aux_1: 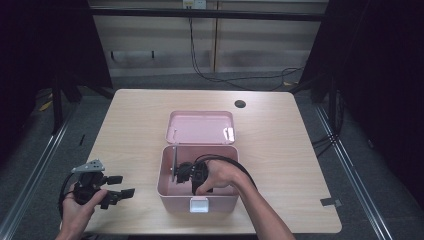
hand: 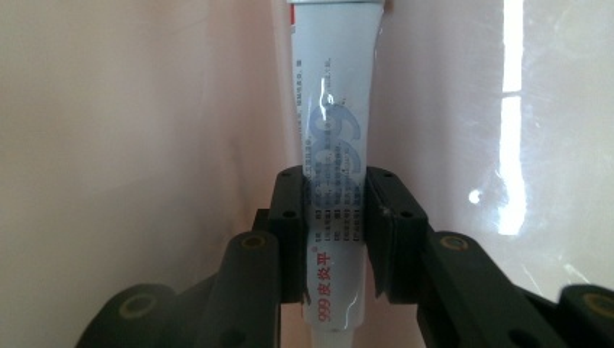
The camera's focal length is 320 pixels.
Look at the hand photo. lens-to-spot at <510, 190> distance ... 11.0cm
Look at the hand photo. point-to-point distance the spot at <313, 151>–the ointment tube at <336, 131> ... 0.9cm
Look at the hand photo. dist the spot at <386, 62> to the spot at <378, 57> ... 0.6cm
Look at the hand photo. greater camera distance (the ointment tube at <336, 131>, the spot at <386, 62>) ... the spot at <386, 62>
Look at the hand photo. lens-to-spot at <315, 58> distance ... 8.7cm
